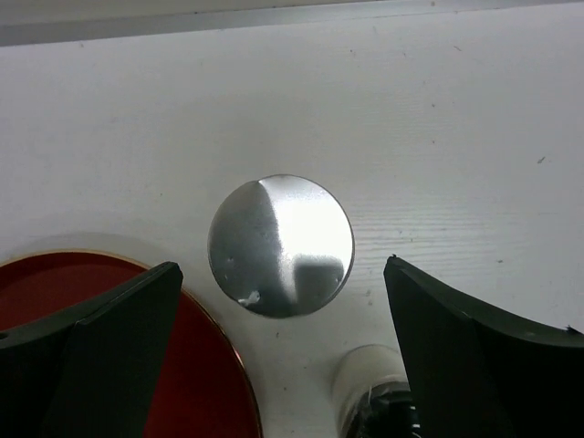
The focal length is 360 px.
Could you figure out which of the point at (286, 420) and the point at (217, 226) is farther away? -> the point at (286, 420)
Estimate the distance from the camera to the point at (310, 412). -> 26.8 cm
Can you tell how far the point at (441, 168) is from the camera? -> 29.2 cm
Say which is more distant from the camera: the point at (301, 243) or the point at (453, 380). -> the point at (301, 243)
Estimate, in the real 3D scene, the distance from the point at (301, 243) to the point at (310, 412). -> 18.8 cm
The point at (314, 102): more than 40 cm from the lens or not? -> nope
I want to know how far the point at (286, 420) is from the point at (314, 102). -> 25.6 cm
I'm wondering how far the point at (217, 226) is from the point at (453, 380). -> 9.5 cm
